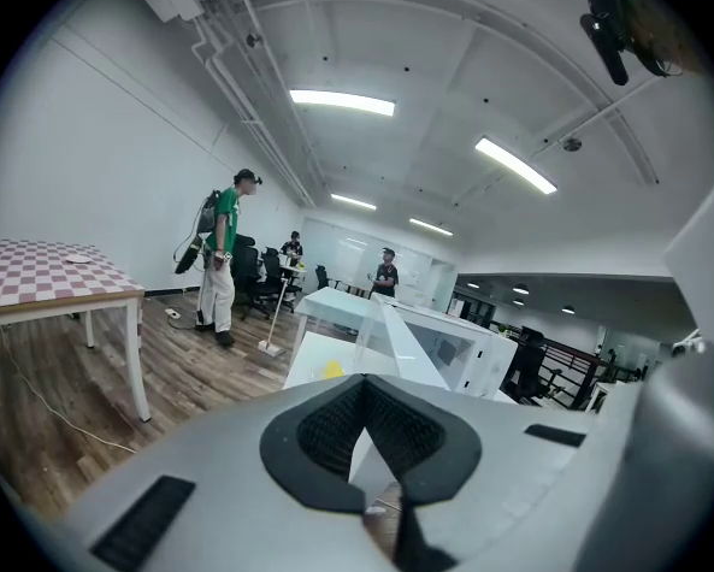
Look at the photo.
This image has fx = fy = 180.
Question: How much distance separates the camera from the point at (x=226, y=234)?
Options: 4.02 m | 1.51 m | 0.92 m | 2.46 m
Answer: 1.51 m

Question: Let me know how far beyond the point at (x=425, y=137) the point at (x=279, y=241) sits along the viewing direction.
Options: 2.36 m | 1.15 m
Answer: 2.36 m

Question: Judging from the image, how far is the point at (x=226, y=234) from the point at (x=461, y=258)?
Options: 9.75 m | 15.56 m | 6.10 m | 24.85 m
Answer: 6.10 m

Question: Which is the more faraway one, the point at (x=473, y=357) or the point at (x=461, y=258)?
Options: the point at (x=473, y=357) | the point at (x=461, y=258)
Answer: the point at (x=461, y=258)

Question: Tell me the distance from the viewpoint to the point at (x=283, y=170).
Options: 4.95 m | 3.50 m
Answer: 3.50 m

